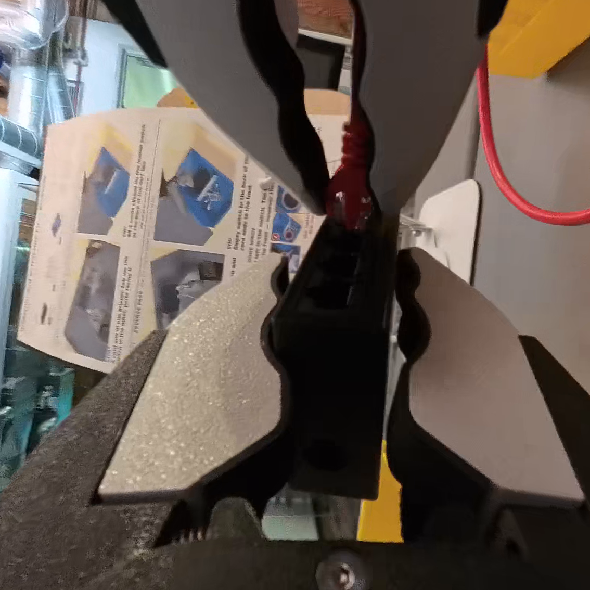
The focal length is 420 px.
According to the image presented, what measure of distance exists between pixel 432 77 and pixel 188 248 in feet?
1.26

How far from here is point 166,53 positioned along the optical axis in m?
0.09

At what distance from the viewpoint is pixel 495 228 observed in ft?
1.21

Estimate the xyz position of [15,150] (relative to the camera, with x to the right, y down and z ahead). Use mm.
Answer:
(-1732, -922, 2870)

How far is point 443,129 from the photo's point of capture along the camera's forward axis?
3.53 inches

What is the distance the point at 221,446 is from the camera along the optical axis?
0.07 m

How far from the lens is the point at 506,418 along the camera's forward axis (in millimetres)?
70

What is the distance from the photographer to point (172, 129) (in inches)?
17.53

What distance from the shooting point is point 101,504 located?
2.56 inches

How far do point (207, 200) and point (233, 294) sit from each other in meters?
0.35

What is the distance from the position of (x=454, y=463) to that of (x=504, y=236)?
33.8 centimetres

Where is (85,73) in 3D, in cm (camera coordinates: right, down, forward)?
(-179.2, -194.4, 386.8)

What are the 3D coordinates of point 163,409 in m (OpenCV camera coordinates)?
(-0.023, 0.020, 0.078)

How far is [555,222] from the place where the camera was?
0.621 ft

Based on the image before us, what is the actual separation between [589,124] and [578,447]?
288 mm

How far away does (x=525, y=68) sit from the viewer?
302 millimetres
